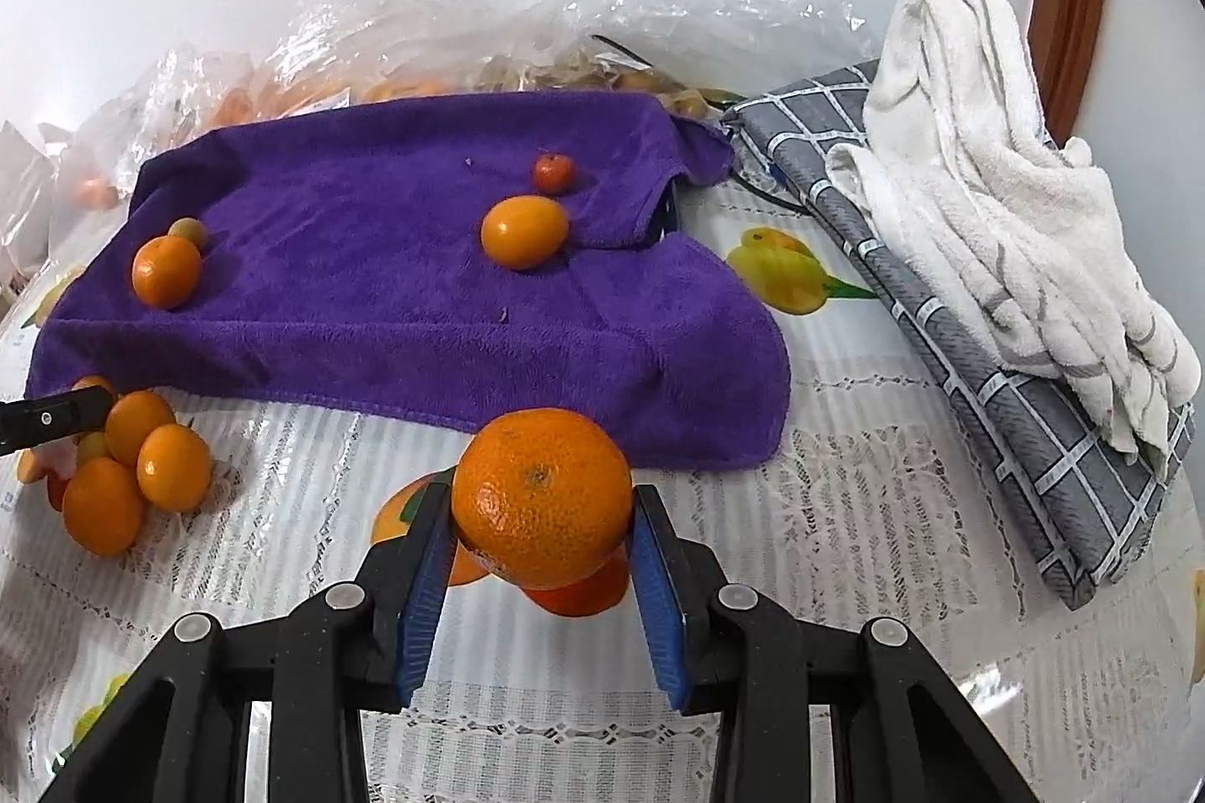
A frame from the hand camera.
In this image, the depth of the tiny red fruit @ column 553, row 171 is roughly twenty-five centimetres.
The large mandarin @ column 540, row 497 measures four centimetres across.
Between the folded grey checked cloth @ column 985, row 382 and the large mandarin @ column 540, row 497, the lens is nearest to the large mandarin.
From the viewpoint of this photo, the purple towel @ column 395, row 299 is twenty-two centimetres away.
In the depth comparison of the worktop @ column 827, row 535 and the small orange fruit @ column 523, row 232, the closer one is the worktop.
